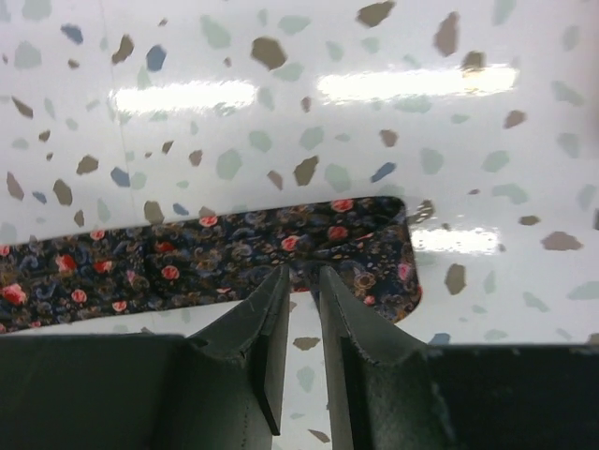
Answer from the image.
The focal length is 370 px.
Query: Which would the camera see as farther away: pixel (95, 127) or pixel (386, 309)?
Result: pixel (95, 127)
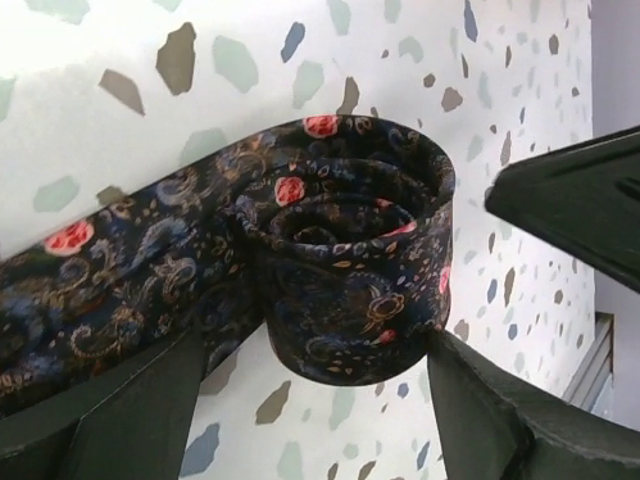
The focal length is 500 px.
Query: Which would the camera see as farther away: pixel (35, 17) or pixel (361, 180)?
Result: pixel (361, 180)
